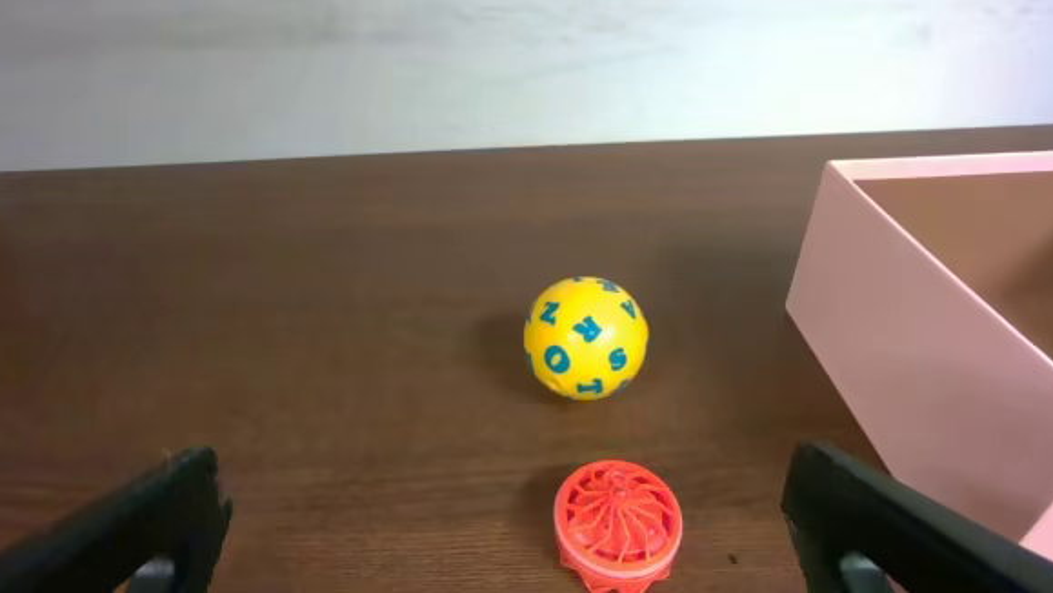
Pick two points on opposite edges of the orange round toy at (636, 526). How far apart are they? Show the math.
True size ≈ 5.2 cm
Opposite edges: (555, 526), (682, 526)
Size in the image = 682 − 555 = 127 px
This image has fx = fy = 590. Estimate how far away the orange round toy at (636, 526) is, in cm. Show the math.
Distance = focal length × true size / size in the image = 590 × 5.2 / 127 = 24.2 cm
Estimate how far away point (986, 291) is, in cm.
37.6
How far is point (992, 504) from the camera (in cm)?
23.0
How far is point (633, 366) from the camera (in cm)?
30.2
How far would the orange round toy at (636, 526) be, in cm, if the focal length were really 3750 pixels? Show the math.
Distance = focal length × true size / size in the image = 3750 × 5.2 / 127 = 153.5 cm
